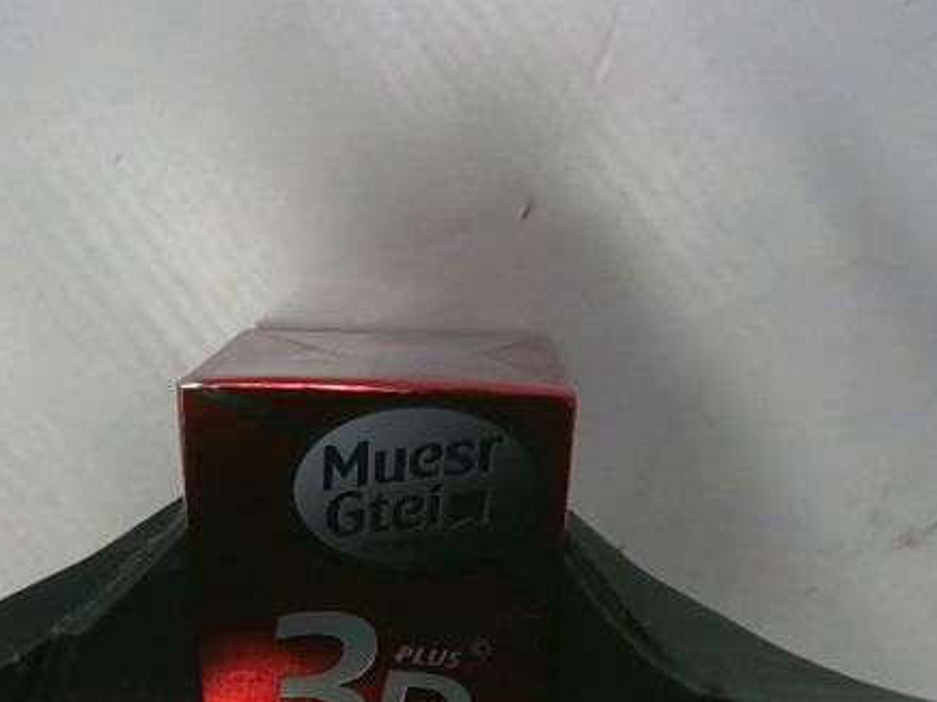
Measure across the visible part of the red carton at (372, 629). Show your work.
Physical size: about 5.0 cm
Edge pixels: (201, 629), (552, 629)
Apparent size = 552 - 201 = 351 px
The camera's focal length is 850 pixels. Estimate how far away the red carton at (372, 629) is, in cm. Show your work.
Distance = focal length * physical size / apparent size = 850 * 5.0 / 351 = 12.1 cm
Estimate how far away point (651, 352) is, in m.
0.154
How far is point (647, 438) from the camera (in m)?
0.158
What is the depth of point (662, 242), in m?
0.148
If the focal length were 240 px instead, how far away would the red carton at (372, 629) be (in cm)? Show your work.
Distance = focal length * physical size / apparent size = 240 * 5.0 / 351 = 3.4 cm
